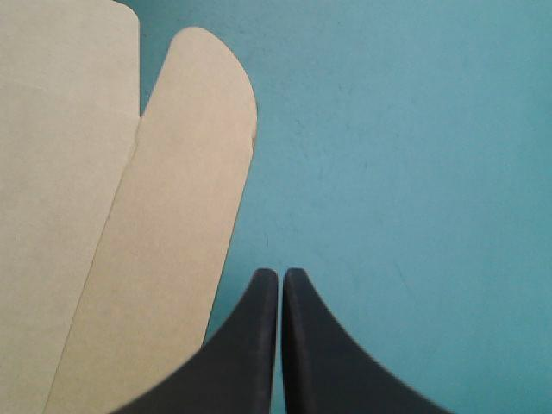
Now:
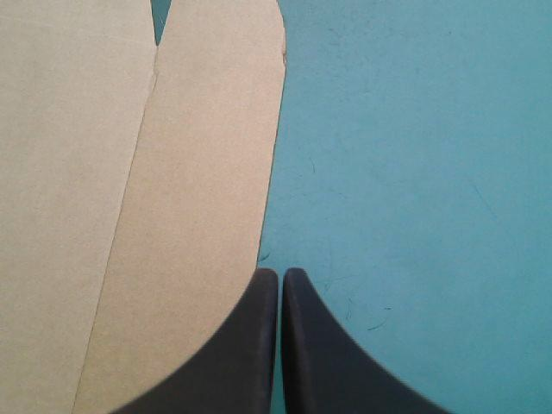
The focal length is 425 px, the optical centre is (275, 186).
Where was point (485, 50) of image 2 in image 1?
[423, 154]
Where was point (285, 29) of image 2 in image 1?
[256, 115]
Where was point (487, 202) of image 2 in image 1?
[409, 288]
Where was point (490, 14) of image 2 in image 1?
[431, 122]
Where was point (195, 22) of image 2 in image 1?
[177, 99]
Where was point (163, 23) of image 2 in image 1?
[148, 96]
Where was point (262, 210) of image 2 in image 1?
[218, 278]
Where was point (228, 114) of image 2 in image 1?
[198, 187]
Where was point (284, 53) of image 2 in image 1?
[253, 138]
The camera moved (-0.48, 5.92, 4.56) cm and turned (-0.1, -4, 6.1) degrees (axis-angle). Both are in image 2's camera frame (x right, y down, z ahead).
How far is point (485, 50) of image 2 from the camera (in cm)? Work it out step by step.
In image 1: (423, 154)
Lens distortion: small
Corrected for the turn = (423, 154) rotated by (0.1, 4, -6.1) degrees = (453, 135)
Parallax in y = 135 - 50 = 85 px
Pixels from centre = 135 - 186 = -51 px
Depth = (focal length * move down - pixels from centre * move ahead) / parallax = (425 * 5.92 - (-51) * 4.56) / 85 = (2516 - (-232.56)) / 85 = 2748.56 / 85 = 32.3 cm
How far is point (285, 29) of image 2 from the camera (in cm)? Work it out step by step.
In image 1: (256, 115)
Lens distortion: small
Corrected for the turn = (256, 115) rotated by (0.1, 4, -6.1) degrees = (278, 115)
Parallax in y = 115 - 29 = 86 px
Pixels from centre = 115 - 186 = -71 px
Depth = (focal length * move down - pixels from centre * move ahead) / parallax = (425 * 5.92 - (-71) * 4.56) / 86 = (2516 - (-323.76)) / 86 = 2839.76 / 86 = 33.0 cm
